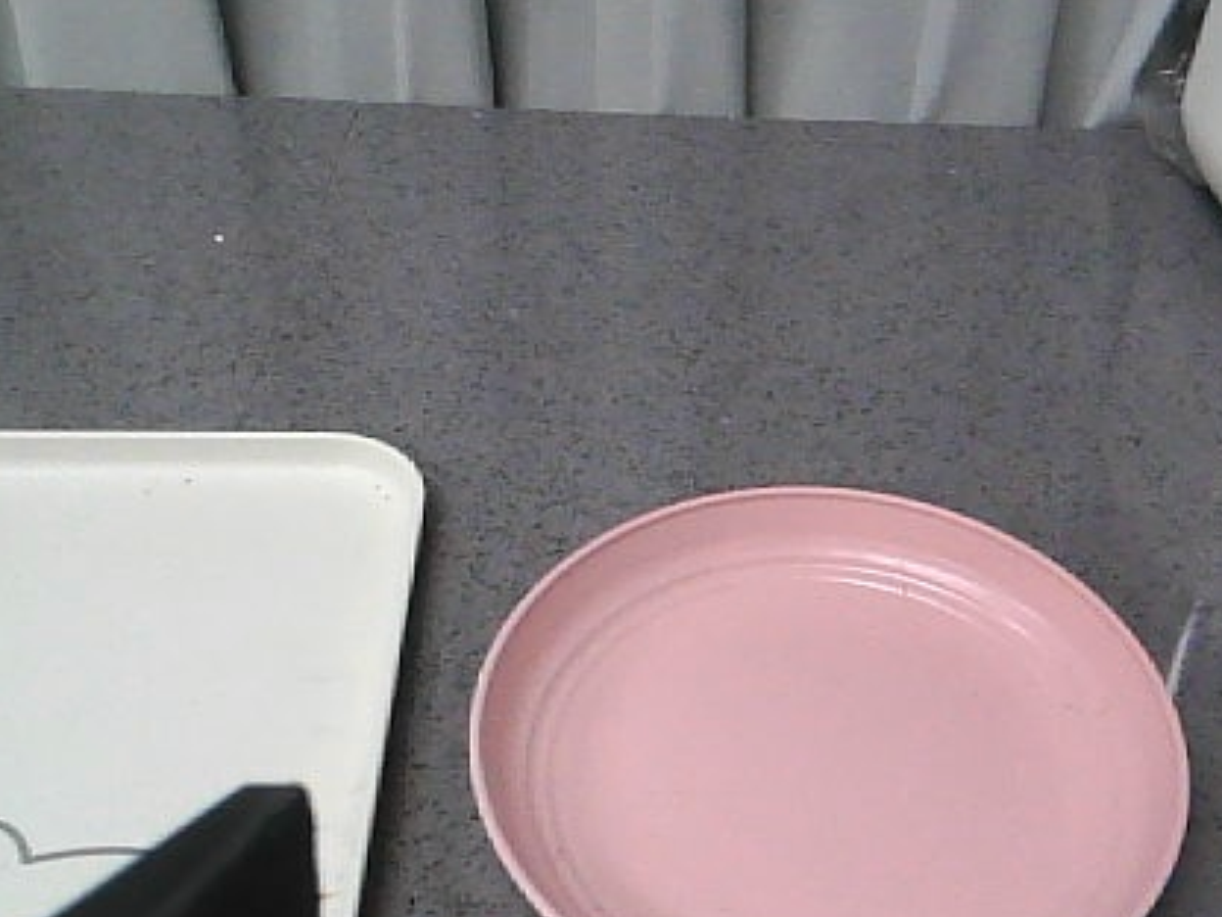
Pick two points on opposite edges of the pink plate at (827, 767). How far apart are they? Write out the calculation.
Real size: about 19.3 cm
Edge pixels: (474, 767), (1185, 767)
Apparent size = 1185 - 474 = 711 px
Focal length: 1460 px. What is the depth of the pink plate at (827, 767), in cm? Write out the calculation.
Distance = focal length * real size / apparent size = 1460 * 19.3 / 711 = 39.6 cm
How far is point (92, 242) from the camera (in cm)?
62.3
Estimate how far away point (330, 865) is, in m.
0.39
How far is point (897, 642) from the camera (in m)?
0.46
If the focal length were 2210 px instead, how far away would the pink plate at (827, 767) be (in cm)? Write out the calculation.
Distance = focal length * real size / apparent size = 2210 * 19.3 / 711 = 60.0 cm
